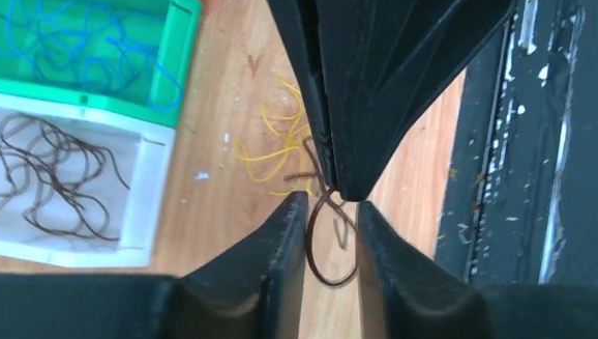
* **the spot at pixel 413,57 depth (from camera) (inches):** 4.6
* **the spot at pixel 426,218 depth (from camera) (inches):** 16.1
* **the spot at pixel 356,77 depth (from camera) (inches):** 4.2
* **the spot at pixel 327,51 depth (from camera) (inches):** 4.2
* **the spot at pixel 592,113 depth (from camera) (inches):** 16.0
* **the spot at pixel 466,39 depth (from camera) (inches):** 5.0
